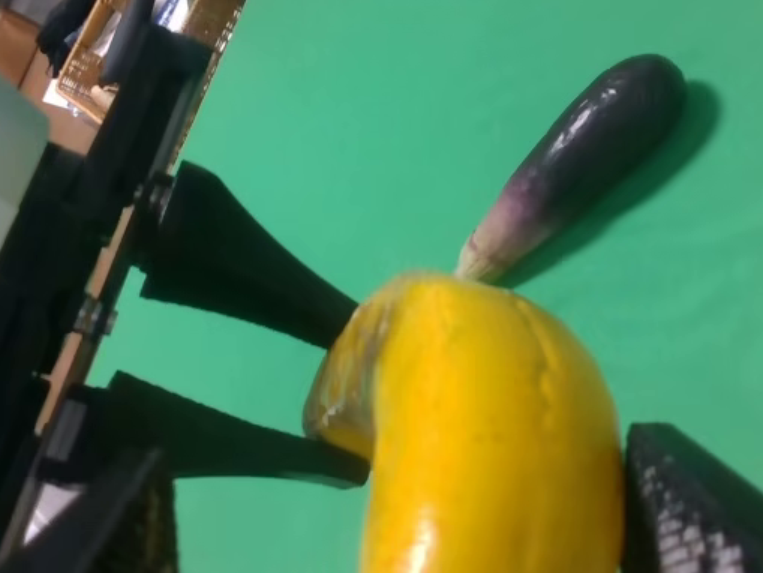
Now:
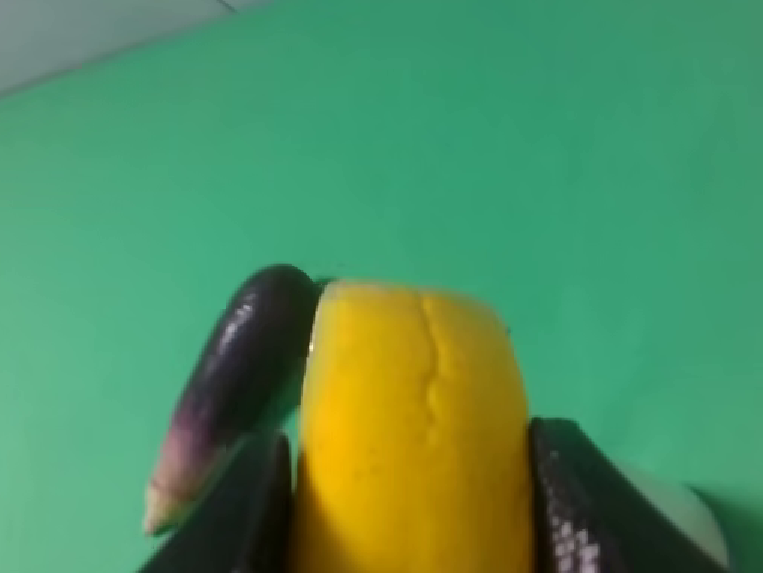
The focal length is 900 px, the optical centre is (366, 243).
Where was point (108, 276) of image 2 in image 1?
[454, 44]
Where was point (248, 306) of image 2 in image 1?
[613, 91]
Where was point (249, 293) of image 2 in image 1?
[617, 78]
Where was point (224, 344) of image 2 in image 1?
[578, 125]
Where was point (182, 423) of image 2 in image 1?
[514, 196]
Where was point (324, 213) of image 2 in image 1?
[719, 9]
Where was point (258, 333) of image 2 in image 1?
[619, 120]
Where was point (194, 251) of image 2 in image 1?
[552, 31]
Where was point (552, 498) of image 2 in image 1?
on the gripper
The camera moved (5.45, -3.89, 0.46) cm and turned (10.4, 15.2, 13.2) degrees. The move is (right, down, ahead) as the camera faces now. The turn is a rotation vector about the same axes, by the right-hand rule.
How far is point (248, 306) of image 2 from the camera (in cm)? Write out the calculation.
In image 1: (613, 91)
Lens distortion: small
With the camera's turn undone = (613, 91) rotated by (-10.4, -15.2, -13.2) degrees = (347, 235)
Parallax in x = 347 - 248 = 99 px
Pixels from centre = 347 - 366 = -19 px
Depth = (focal length · move right - pixels from centre · move ahead) / parallax = (900 · 5.45 - (-19) · 0.46) / 99 = (4905 - (-8.74)) / 99 = 4913.74 / 99 = 49.6 cm
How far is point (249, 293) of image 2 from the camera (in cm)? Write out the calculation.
In image 1: (617, 78)
Lens distortion: small
With the camera's turn undone = (617, 78) rotated by (-10.4, -15.2, -13.2) degrees = (348, 222)
Parallax in x = 348 - 249 = 99 px
Pixels from centre = 348 - 366 = -18 px
Depth = (focal length · move right - pixels from centre · move ahead) / parallax = (900 · 5.45 - (-18) · 0.46) / 99 = (4905 - (-8.28)) / 99 = 4913.28 / 99 = 49.6 cm
